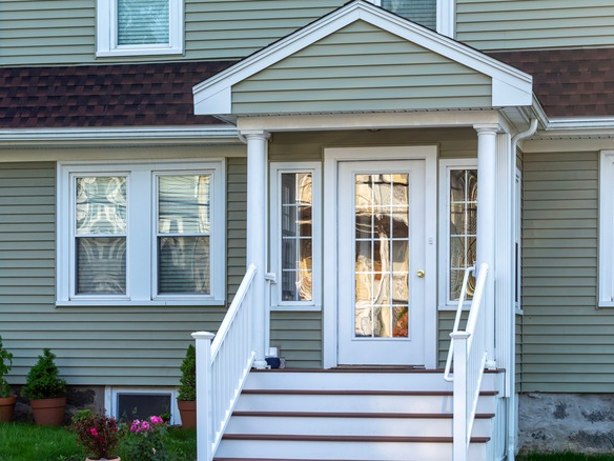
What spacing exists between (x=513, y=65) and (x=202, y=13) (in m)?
3.23

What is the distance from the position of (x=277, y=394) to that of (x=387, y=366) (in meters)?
1.65

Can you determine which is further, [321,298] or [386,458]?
[321,298]

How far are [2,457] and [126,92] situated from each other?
12.8 ft

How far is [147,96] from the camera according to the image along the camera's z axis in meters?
11.3

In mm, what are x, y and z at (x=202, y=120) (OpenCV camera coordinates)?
(-1027, -1079, 10987)

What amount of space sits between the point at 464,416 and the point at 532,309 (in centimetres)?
303

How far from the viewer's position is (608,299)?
35.0ft

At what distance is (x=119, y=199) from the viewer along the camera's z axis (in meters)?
11.7

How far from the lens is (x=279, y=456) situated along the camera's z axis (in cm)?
873

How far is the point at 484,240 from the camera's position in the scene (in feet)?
30.1

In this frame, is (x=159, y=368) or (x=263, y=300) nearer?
(x=263, y=300)

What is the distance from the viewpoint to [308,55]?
9.28m

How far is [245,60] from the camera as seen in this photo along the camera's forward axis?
930 cm

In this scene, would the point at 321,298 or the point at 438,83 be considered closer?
the point at 438,83

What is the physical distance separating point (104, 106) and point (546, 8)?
4484 millimetres

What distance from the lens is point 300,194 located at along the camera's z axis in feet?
35.5

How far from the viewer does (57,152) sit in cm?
1155

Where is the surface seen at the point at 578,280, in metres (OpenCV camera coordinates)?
(2.62, 0.48, 10.71)

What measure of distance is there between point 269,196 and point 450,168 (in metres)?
1.75

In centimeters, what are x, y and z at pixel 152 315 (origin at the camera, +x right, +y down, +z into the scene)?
(-158, 87, 1145)
